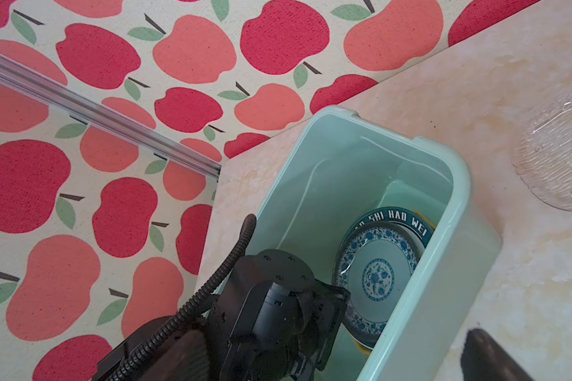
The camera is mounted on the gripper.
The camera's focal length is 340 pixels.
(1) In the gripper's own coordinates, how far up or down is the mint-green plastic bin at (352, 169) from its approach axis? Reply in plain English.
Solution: The up/down move of the end effector in its own frame that lines it up with the mint-green plastic bin at (352, 169) is 16.2cm down.
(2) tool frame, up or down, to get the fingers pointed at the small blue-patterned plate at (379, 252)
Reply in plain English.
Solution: For pointing at the small blue-patterned plate at (379, 252), the required vertical shift in the gripper frame is down.
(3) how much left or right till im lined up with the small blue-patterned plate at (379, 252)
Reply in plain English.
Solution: I need to move sideways to line up with the small blue-patterned plate at (379, 252), and the move is 7.3cm to the right.
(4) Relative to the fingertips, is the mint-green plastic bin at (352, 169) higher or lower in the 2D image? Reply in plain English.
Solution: In the 2D image, the mint-green plastic bin at (352, 169) appears higher than the fingertips.
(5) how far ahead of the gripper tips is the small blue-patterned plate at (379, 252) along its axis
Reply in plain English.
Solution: The forward offset of the small blue-patterned plate at (379, 252) from the gripper's fingertips along the tool axis is 31.9cm.
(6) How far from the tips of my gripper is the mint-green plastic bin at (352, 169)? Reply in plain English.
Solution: Right now, the mint-green plastic bin is 42.8cm from the gripper tips.
